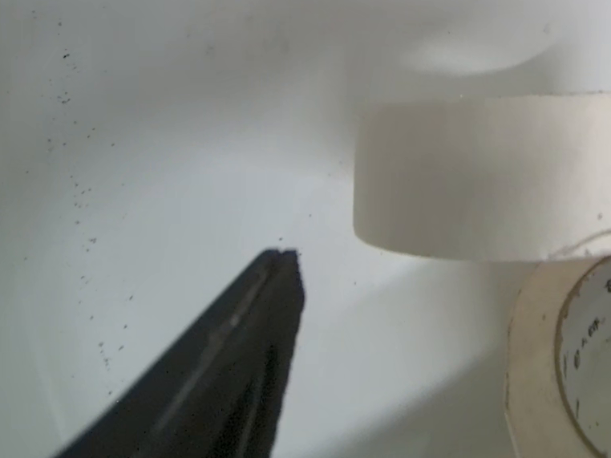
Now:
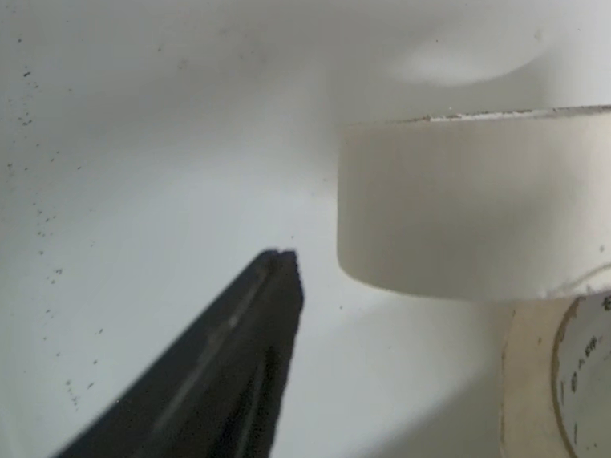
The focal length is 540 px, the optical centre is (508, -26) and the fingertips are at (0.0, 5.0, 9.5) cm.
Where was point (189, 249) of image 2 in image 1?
[213, 223]
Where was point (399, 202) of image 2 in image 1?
[412, 173]
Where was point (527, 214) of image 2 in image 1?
[530, 183]
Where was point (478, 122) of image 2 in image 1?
[486, 100]
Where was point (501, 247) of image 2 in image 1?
[505, 212]
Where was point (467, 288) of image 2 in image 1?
[474, 248]
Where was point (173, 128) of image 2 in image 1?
[200, 109]
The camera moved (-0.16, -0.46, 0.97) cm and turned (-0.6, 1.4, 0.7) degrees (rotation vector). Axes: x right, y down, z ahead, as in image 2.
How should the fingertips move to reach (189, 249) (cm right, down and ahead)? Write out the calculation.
Match in image 1: (213, 223)
Lens distortion: small
Corrected for the turn = (213, 223) rotated by (0.6, -1.4, -0.7) degrees = (200, 223)
Shift in y = 223 - 249 = -26 px
Pixels from centre = 223 - (-26) = 249 px
Depth = (focal length * move down - pixels from centre * move ahead) / shift = (540 * (-0.46) - 249 * 0.97) / (-26) = (-248.4 - 241.53) / (-26) = -489.93 / (-26) = 18.8 cm
Right of the camera ≈ -11.1 cm
Down from the camera ≈ 9.0 cm
From the fingertips = (right, down, depth) - fingertips = (-11.1, 9.0, 18.8) - (0.0, 5.0, 9.5) = (-11.1, 4.0, 9.3) cm
Would the fingertips close on that exact spot? no
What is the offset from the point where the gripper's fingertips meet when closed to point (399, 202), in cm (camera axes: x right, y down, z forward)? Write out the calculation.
Match in image 1: (412, 173)
Lens distortion: small
Corrected for the turn = (412, 173) rotated by (0.6, -1.4, -0.7) degrees = (401, 169)
Shift in y = 169 - 202 = -33 px
Pixels from centre = 169 - (-26) = 195 px
Depth = (focal length * move down - pixels from centre * move ahead) / shift = (540 * (-0.46) - 195 * 0.97) / (-33) = (-248.4 - 189.15) / (-33) = -437.55 / (-33) = 13.3 cm
Right of the camera ≈ -2.6 cm
Down from the camera ≈ 5.2 cm
From the fingertips = (right, down, depth) - fingertips = (-2.6, 5.2, 13.3) - (0.0, 5.0, 9.5) = (-2.6, 0.2, 3.8) cm
Would the fingertips close on that exact spot? no
